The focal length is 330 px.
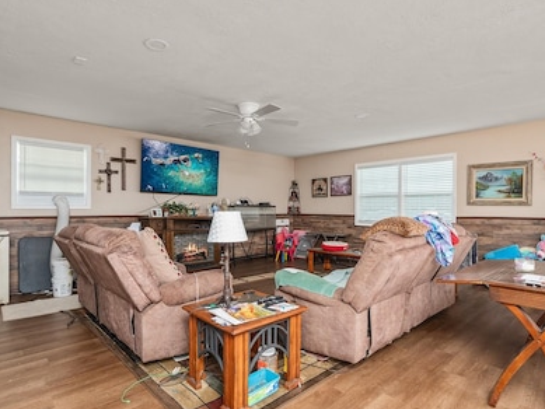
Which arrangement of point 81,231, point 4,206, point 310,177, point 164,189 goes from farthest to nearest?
point 310,177 → point 164,189 → point 4,206 → point 81,231

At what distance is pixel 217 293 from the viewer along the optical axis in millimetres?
2775

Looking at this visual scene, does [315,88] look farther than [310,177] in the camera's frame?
No

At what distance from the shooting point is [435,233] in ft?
9.20

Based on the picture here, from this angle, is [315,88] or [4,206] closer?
[315,88]

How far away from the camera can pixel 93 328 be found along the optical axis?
10.5 feet

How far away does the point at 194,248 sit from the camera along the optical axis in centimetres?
613

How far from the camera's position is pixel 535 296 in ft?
6.44

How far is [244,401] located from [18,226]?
171 inches

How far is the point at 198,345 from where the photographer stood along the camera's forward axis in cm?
215

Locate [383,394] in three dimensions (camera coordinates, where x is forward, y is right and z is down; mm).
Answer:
(2146, 709, 1224)

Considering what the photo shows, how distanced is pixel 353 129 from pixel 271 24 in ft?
11.2

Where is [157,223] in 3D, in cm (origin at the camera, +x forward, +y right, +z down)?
(551, -195, 32)

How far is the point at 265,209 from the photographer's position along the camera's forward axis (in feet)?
24.6

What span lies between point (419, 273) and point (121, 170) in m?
4.79

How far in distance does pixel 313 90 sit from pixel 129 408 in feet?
10.9

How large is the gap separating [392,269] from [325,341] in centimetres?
78

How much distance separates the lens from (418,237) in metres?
2.62

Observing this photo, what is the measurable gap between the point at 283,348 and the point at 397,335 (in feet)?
4.03

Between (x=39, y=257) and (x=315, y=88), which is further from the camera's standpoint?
(x=39, y=257)

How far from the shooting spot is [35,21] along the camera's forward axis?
7.47 feet

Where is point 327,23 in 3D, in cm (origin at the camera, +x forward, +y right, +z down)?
(236, 39, -130)

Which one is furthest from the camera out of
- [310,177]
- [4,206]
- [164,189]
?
[310,177]
